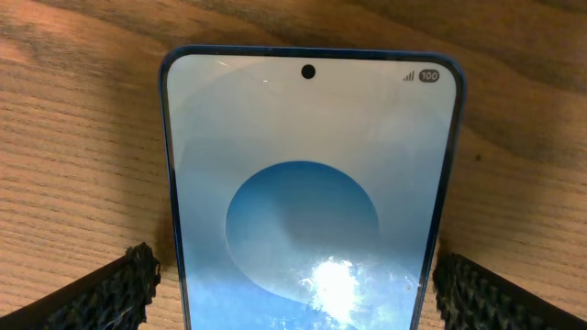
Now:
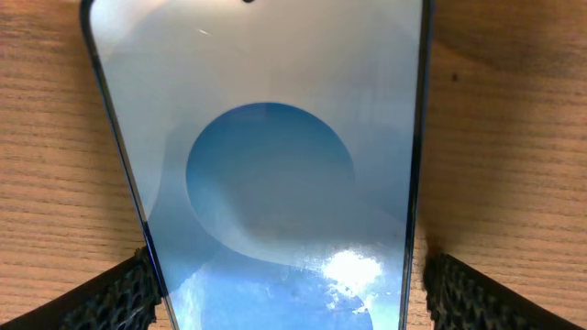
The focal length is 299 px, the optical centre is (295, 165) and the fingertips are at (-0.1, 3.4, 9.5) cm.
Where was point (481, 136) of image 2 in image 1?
[496, 210]
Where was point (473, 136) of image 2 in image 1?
[489, 209]
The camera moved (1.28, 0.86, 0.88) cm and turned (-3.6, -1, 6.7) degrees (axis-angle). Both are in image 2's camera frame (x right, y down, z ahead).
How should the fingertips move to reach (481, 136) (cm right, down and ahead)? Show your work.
Same point in image 1: (496, 210)
Lens distortion: small
Corrected for the turn = (496, 210) rotated by (3.6, 1, -6.7) degrees = (505, 167)
Shift in y = 167 - 136 = 31 px
Pixels from centre = 167 - 165 = 2 px
Depth = (focal length * move down - pixels from centre * move ahead) / shift = (299 * 0.86 - 2 * 0.88) / 31 = (257.14 - 1.76) / 31 = 255.38 / 31 = 8.2 cm
Right of the camera = (x - centre x) * depth / focal length = (481 - 295) * 8.2 / 299 = 5.1 cm
Down from the camera = (y - centre y) * depth / focal length = (136 - 165) * 8.2 / 299 = -0.8 cm
From the fingertips = (right, down, depth) - fingertips = (5.1, -0.8, 8.2) - (-0.1, 3.4, 9.5) = (5.2, -4.2, -1.3) cm
Would the fingertips close on that exact spot? no
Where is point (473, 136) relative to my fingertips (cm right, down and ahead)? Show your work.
Same point in image 1: (489, 209)
Lens distortion: small
Corrected for the turn = (489, 209) rotated by (3.6, 1, -6.7) degrees = (498, 167)
Shift in y = 167 - 136 = 31 px
Pixels from centre = 167 - 165 = 2 px
Depth = (focal length * move down - pixels from centre * move ahead) / shift = (299 * 0.86 - 2 * 0.88) / 31 = (257.14 - 1.76) / 31 = 255.38 / 31 = 8.2 cm
Right of the camera = (x - centre x) * depth / focal length = (473 - 295) * 8.2 / 299 = 4.9 cm
Down from the camera = (y - centre y) * depth / focal length = (136 - 165) * 8.2 / 299 = -0.8 cm
From the fingertips = (right, down, depth) - fingertips = (4.9, -0.8, 8.2) - (-0.1, 3.4, 9.5) = (5.0, -4.2, -1.3) cm
Would the fingertips close on that exact spot? no
